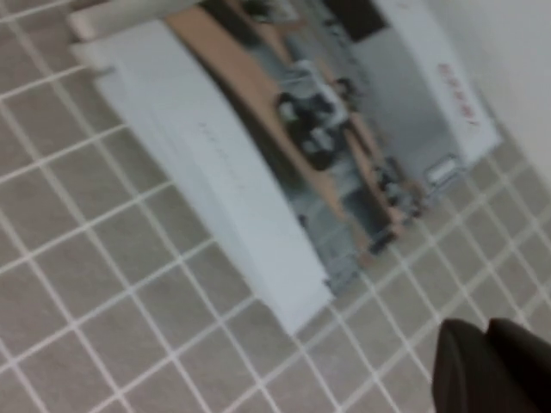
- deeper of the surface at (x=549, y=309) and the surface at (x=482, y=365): The surface at (x=549, y=309)
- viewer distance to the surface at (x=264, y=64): 409 mm
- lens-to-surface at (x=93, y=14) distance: 365 mm
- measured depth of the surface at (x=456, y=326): 110 mm
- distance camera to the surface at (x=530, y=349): 100 mm
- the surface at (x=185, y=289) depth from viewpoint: 357 mm
